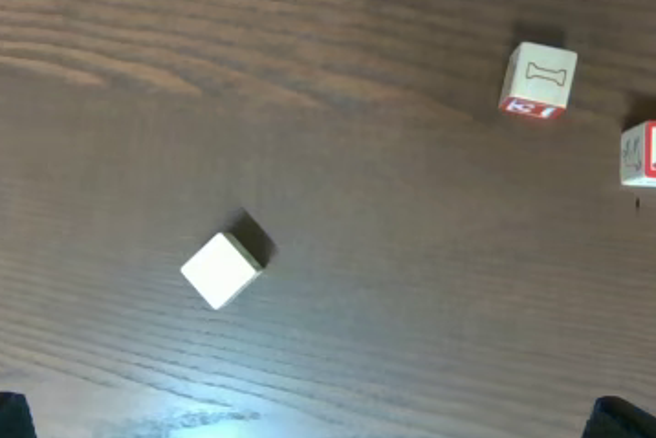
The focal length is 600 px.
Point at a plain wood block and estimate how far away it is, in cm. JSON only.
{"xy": [220, 268], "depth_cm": 31.9}
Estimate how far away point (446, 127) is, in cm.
34.1
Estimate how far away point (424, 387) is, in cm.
33.4
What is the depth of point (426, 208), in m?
0.340
